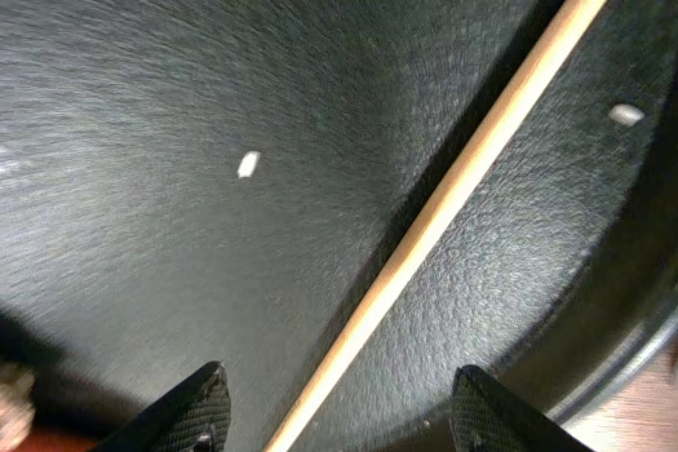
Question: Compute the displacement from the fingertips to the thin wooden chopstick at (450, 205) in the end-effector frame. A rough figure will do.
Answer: The thin wooden chopstick at (450, 205) is 3 centimeters right, 3 centimeters up and 3 centimeters forward.

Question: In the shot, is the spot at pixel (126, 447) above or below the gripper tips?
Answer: In the shot, the spot at pixel (126, 447) is below the gripper tips.

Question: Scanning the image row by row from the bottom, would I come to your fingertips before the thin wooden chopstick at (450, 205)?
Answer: Yes.

